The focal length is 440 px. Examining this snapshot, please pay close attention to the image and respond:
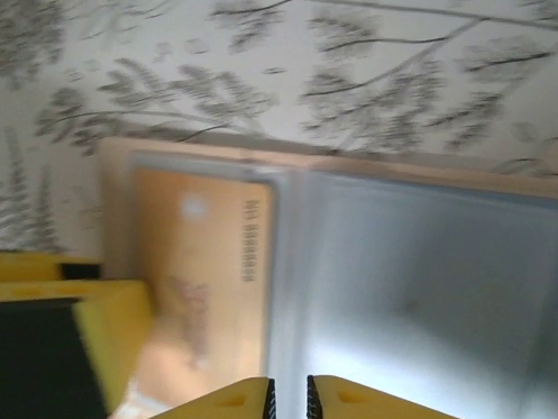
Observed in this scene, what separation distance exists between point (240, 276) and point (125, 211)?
0.190 ft

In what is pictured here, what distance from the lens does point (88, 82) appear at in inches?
6.51

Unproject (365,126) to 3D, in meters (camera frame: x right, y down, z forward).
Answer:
(0.023, -0.022, 0.119)

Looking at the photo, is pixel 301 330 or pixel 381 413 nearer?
pixel 381 413

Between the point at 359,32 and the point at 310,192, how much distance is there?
45mm

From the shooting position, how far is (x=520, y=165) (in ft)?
0.336

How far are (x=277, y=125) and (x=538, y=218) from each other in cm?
7.3

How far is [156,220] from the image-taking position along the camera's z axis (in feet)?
0.484

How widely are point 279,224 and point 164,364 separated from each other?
0.232ft

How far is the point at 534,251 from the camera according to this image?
10.3 cm

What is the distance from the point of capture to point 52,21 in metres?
0.170

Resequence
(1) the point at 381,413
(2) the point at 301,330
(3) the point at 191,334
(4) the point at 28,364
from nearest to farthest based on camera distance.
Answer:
(1) the point at 381,413 < (4) the point at 28,364 < (2) the point at 301,330 < (3) the point at 191,334

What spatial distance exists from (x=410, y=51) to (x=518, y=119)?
31mm

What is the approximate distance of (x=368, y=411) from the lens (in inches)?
2.78

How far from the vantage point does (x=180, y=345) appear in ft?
0.489

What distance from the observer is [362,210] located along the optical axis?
120 mm

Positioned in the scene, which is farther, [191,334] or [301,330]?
[191,334]

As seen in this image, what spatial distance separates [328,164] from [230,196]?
0.031 meters

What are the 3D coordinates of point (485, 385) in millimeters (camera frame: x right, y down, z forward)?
(54, 46, 111)

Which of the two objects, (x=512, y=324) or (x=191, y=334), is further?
(x=191, y=334)

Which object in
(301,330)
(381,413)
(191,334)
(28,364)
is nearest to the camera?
(381,413)

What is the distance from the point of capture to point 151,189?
148 mm

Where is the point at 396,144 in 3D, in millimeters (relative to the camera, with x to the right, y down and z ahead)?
(31, -17, 115)
